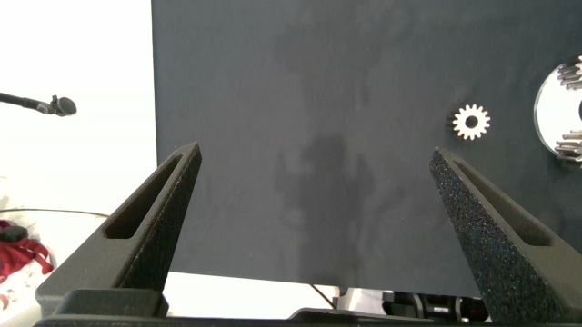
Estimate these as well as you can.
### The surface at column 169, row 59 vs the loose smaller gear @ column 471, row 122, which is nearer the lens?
loose smaller gear @ column 471, row 122

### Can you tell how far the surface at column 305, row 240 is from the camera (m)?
0.424

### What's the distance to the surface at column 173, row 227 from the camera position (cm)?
9.6

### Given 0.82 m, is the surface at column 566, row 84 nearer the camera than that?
yes

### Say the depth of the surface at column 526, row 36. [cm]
36.0

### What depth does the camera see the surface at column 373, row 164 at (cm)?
40.1

